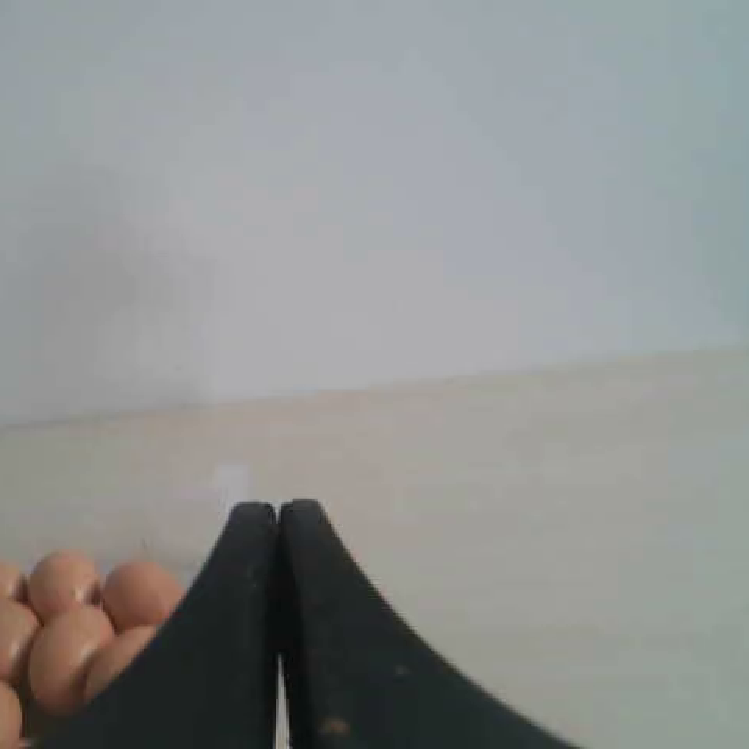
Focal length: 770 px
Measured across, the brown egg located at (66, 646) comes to 32 mm.
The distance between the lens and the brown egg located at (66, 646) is 397 mm.
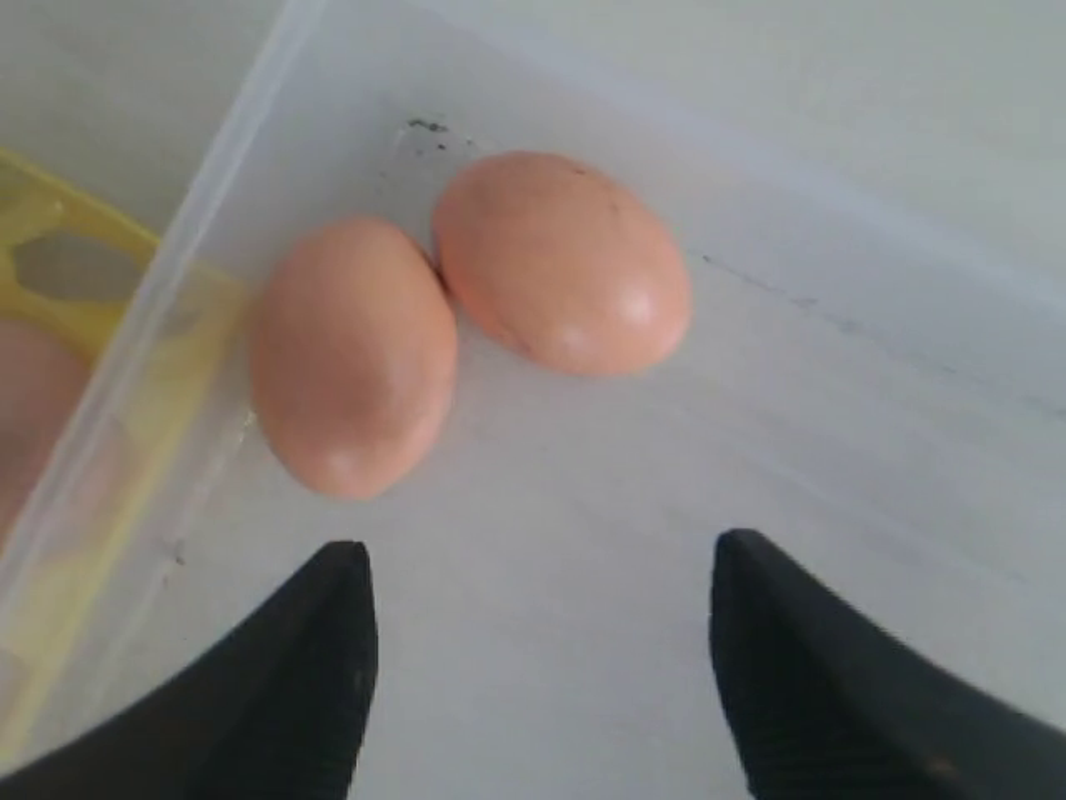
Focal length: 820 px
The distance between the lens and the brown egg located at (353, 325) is 156 mm.
